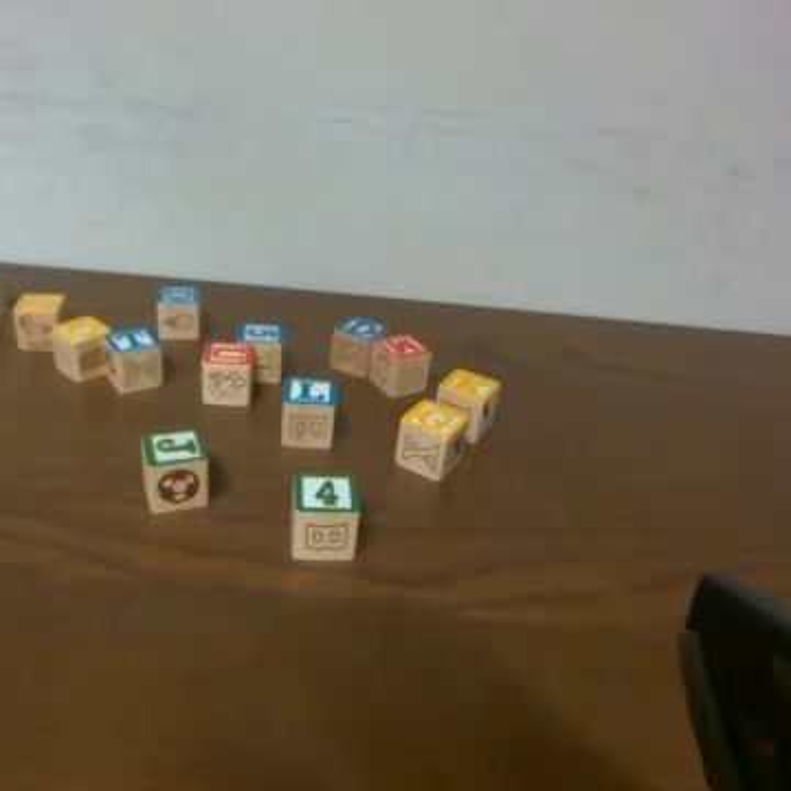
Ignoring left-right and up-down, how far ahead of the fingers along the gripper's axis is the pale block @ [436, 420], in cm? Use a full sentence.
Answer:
For the fingertips to be even with the pale block @ [436, 420], the arm must advance 28.4 cm.
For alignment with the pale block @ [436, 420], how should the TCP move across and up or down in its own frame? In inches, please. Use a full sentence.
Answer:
To line the gripper up with the pale block @ [436, 420] in its own frame, it should move 2.7 in right and 4.3 in down.
